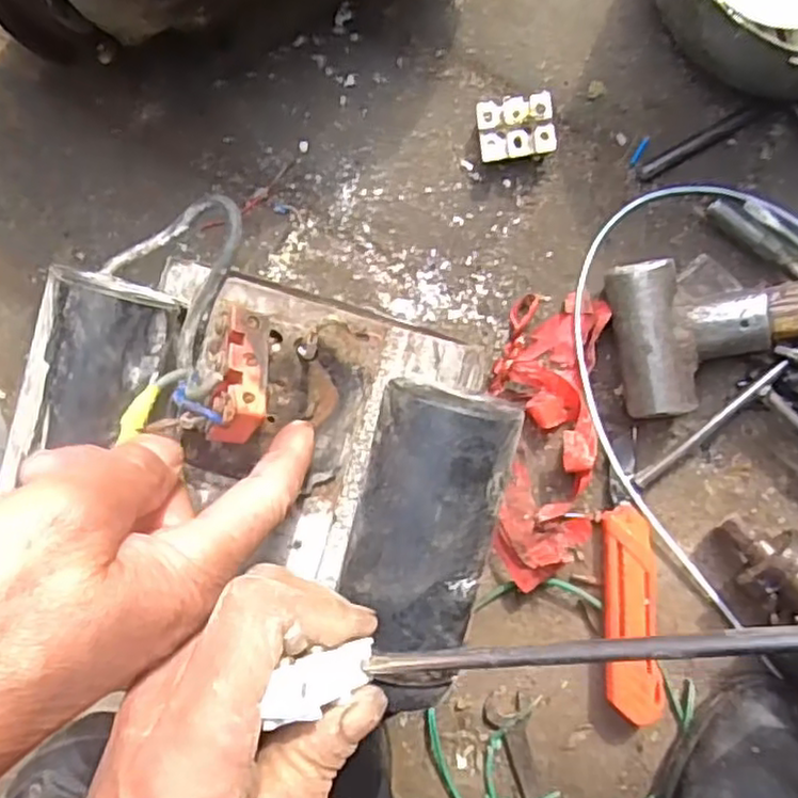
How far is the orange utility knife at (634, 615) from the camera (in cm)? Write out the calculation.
Edge pixels: (627, 503), (637, 727)
True span across the view ≈ 14.2 cm
Span in pixels = √((637 − 627)² + (727 − 503)²) = 224 px
Focal length ≈ 720 px
Depth = focal length × true span ÷ span in pixels = 720 × 14.2 ÷ 224 = 45.6 cm
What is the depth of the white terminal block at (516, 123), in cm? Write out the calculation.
Edge pixels: (477, 133), (554, 122)
True span across the view ≈ 4.7 cm
Span in pixels = √((554 − 477)² + (133 − 122)²) = 78 px
Depth = focal length × true span ÷ span in pixels = 720 × 4.7 ÷ 78 = 43.4 cm
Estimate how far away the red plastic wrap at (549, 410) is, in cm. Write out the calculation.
Edge pixels: (541, 298), (518, 589)
True span across the view ≈ 18.1 cm
Span in pixels = √((541 − 518)² + (589 − 298)²) = 292 px
Depth = focal length × true span ÷ span in pixels = 720 × 18.1 ÷ 292 = 44.6 cm
